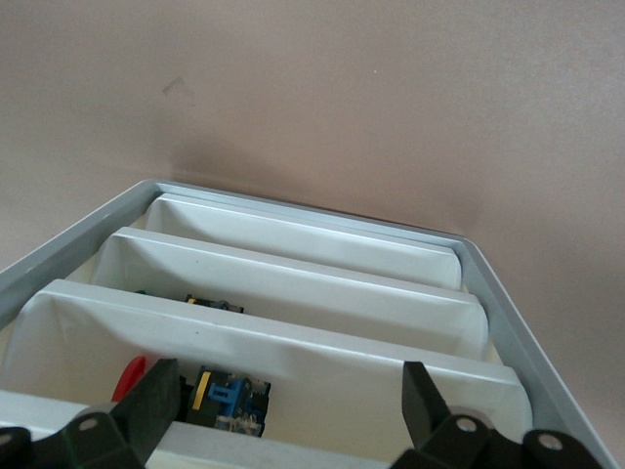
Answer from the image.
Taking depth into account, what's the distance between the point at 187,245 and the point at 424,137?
19.1 centimetres
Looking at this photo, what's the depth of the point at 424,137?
28.9 centimetres
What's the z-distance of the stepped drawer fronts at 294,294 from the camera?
26.2 centimetres
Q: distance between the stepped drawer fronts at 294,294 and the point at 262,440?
12.5 centimetres
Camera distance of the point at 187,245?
25.1 centimetres
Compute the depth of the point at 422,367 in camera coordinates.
14.1 centimetres
